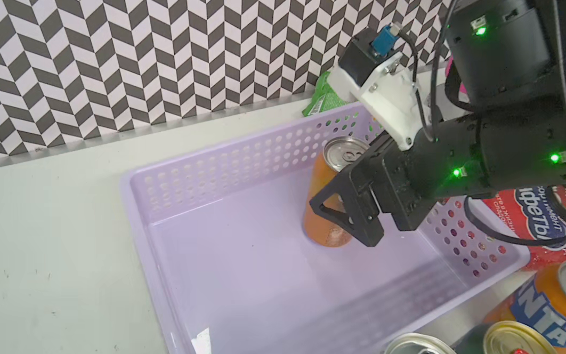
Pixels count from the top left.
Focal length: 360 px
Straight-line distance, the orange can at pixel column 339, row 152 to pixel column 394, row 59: 10.2 cm.
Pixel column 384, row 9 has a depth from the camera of 60.3 cm.
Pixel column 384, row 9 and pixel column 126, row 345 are 57.9 cm apart.
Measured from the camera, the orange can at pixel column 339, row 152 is 38.0 cm away.
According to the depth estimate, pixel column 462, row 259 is 43.6 cm from the camera.
